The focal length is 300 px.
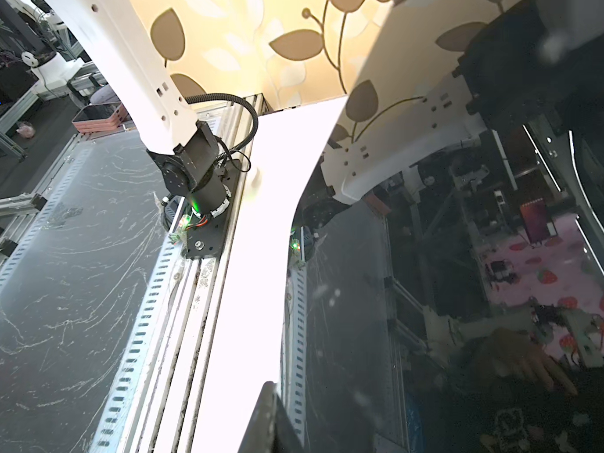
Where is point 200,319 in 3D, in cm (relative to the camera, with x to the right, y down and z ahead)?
(-13.9, 11.9, 39.8)

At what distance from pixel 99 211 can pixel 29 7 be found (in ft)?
2.695

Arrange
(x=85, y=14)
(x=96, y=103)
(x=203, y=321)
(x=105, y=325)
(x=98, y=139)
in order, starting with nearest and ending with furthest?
(x=85, y=14)
(x=203, y=321)
(x=105, y=325)
(x=98, y=139)
(x=96, y=103)

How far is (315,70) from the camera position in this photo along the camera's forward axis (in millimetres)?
645

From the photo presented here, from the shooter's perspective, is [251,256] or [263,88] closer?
[251,256]

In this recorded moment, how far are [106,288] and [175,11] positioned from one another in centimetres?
50.5

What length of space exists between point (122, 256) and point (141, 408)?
0.249m

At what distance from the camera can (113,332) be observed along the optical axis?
421 mm

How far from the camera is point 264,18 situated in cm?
57.4

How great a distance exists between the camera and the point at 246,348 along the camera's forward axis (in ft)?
1.195

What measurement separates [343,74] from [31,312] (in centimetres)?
72.6

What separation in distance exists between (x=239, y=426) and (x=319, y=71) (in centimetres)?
62.5

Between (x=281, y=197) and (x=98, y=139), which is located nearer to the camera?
(x=281, y=197)

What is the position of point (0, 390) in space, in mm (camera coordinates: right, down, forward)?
(-437, 223, 414)

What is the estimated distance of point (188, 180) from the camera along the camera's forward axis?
41.5 cm

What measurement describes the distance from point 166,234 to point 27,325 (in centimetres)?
26.1

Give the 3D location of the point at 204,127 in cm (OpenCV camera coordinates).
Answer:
(-13.6, -12.9, 40.6)

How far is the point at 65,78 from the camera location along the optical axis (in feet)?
3.520

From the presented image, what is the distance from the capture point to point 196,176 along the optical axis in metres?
0.414

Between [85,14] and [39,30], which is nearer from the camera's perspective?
[85,14]

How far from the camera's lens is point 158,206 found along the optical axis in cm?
54.9

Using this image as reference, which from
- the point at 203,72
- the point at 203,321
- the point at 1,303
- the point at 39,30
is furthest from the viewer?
the point at 39,30

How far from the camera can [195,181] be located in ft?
1.358
